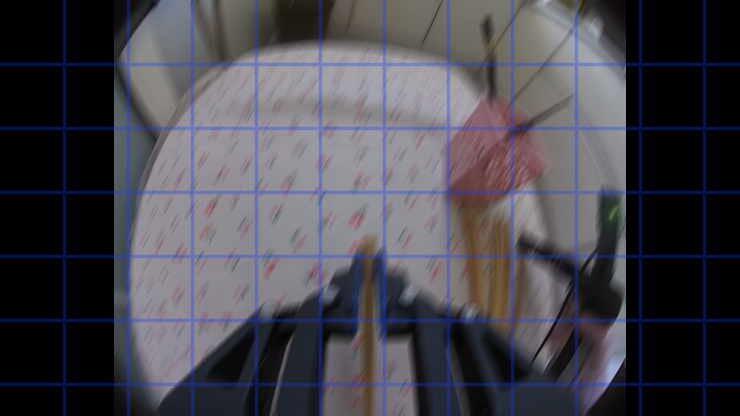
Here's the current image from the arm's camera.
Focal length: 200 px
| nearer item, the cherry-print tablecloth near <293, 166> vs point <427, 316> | Point <427, 316>. |
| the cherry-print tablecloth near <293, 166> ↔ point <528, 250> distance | 11.7 inches. |
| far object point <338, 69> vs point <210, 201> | Point <338, 69>. |
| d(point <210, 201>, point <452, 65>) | 51.7 inches. |
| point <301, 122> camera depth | 8.2 inches. |
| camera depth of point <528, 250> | 7.5 inches. |
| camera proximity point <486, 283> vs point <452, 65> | Point <486, 283>. |
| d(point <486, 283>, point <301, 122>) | 11.3 inches. |
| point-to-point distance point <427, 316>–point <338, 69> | 12.9 inches. |
